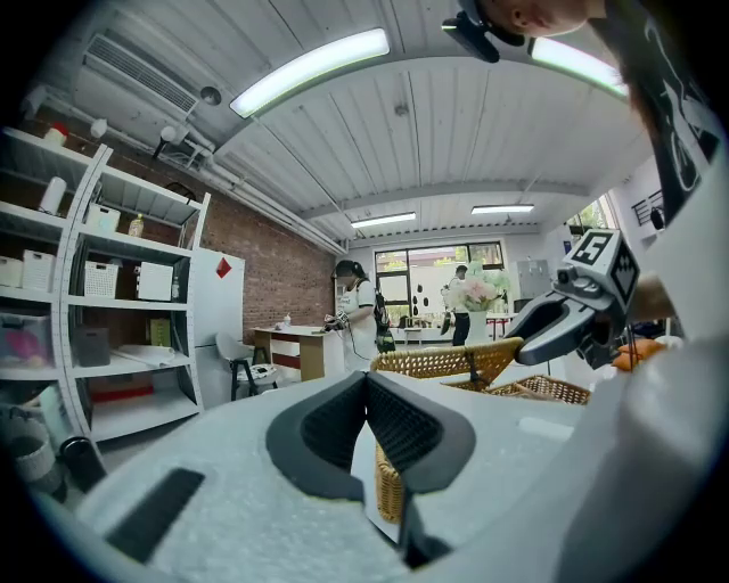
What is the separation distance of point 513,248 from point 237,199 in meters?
6.115

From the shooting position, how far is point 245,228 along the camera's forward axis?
220.8cm

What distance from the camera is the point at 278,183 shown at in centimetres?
231.5

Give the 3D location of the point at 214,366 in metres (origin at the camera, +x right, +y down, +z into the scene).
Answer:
(-1.353, 0.707, 1.181)

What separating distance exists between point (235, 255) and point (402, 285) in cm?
389.3

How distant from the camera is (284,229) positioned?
3.040 meters

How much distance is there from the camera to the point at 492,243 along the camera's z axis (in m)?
4.079

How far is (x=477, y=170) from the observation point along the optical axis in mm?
2013

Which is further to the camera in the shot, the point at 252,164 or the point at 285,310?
the point at 285,310

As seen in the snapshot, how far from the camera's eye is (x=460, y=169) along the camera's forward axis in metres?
2.050

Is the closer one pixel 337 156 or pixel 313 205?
pixel 337 156

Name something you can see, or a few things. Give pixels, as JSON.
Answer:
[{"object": "lid", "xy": [445, 361]}]

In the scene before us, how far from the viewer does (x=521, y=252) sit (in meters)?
3.665

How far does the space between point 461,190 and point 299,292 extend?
3.511 m

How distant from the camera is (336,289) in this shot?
4733 millimetres

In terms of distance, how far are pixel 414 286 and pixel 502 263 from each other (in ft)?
8.497

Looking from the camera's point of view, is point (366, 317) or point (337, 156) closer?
point (366, 317)

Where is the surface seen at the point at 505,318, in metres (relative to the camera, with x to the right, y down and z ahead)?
(2.265, 0.488, 2.302)
